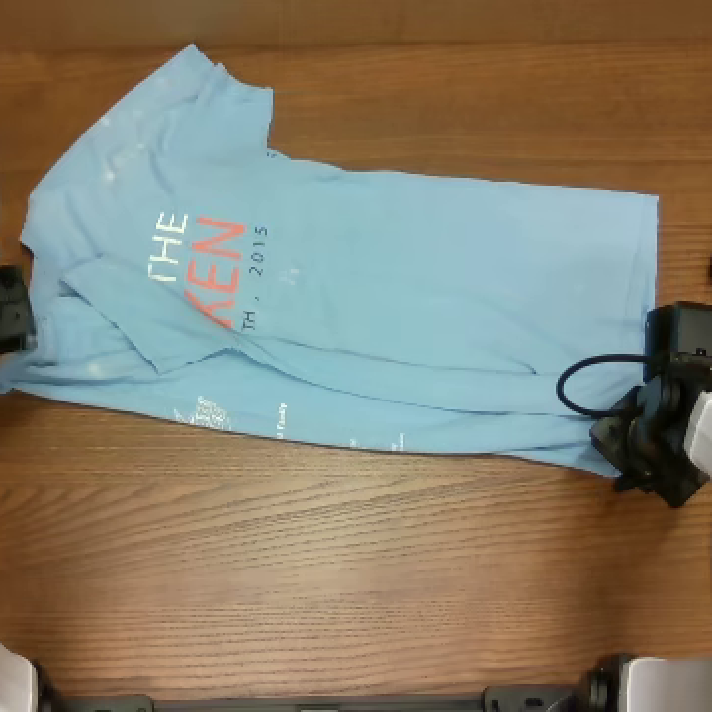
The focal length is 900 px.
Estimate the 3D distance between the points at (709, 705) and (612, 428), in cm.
31.8
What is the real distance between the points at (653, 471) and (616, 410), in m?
0.070
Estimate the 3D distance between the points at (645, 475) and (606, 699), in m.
0.210
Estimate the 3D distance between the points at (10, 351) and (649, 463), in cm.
55.7
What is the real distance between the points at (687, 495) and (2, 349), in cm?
61.3
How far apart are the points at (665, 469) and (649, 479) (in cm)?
4.2
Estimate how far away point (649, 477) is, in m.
0.813
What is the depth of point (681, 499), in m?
0.802
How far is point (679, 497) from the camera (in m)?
0.803
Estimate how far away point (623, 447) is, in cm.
82.3
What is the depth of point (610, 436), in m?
0.831
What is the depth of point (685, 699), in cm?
58.8
